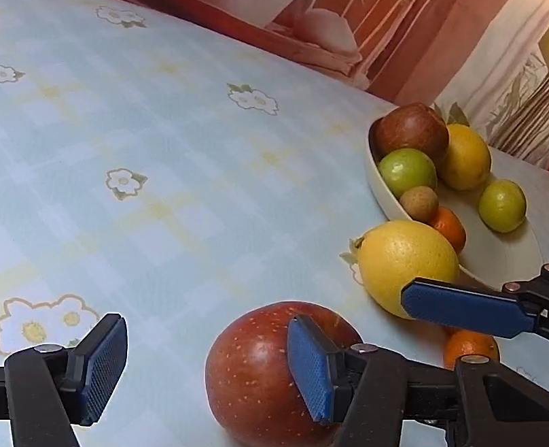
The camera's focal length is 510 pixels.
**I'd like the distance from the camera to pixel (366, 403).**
Estimated at 8.3cm.

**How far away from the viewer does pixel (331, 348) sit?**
The depth is 11.9cm.

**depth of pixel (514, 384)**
Approximately 8.7cm.

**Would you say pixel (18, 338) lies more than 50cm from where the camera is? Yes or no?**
no

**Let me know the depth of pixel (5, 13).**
Its depth is about 32.3cm.

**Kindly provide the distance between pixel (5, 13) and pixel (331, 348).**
Looks like 35.1cm.

